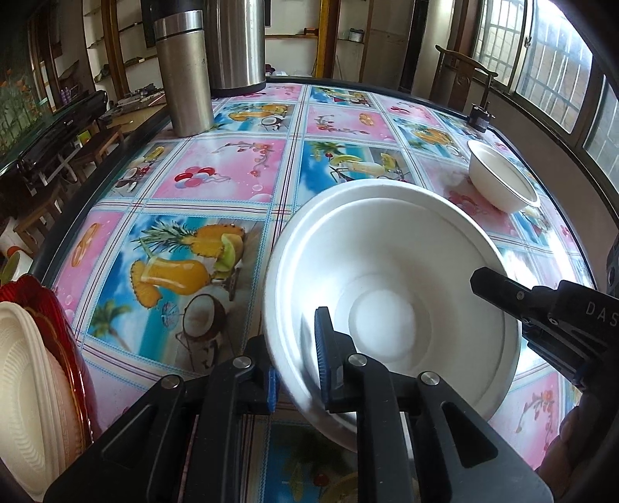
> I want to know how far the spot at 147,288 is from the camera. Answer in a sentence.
Seen from the camera, the spot at 147,288 lies at a depth of 14.9 centimeters.
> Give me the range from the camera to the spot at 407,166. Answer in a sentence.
Looking through the camera, the spot at 407,166 is about 24.9 centimeters away.
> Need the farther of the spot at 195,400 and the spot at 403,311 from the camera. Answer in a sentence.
Of the spot at 195,400 and the spot at 403,311, the one sitting further away is the spot at 403,311.
